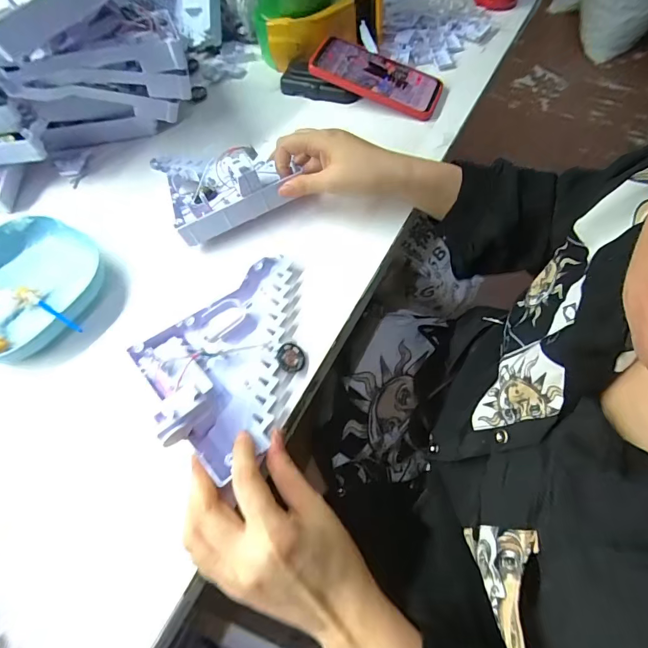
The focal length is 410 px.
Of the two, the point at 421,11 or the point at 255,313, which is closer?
the point at 255,313

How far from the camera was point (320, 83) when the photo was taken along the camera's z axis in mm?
493

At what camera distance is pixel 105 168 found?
50.4cm

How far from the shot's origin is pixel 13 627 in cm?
29.6

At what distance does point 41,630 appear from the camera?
0.297 meters

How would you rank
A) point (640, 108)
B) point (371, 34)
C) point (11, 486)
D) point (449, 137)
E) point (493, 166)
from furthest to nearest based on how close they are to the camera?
point (640, 108) → point (371, 34) → point (449, 137) → point (493, 166) → point (11, 486)

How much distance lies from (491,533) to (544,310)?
16.7 centimetres

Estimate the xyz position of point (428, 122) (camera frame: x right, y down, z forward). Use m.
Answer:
(0.128, -0.247, 0.473)

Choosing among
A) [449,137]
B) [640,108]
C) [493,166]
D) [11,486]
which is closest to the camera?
[11,486]

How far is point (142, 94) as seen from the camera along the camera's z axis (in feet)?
1.464

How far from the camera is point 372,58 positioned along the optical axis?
1.613ft

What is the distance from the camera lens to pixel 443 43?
53.5cm

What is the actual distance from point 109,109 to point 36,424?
0.342 metres

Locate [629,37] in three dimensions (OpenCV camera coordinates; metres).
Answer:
(1.207, -1.131, 1.446)

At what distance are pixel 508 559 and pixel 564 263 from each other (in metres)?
0.216

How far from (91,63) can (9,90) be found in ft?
0.263

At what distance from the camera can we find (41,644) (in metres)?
0.293

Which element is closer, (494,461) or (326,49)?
(494,461)

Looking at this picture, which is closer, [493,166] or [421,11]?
[493,166]

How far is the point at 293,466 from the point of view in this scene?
0.997ft

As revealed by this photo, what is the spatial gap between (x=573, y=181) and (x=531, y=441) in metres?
0.262

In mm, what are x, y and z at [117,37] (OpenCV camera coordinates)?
(-224, -313, 435)

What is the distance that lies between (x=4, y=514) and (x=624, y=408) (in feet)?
1.415
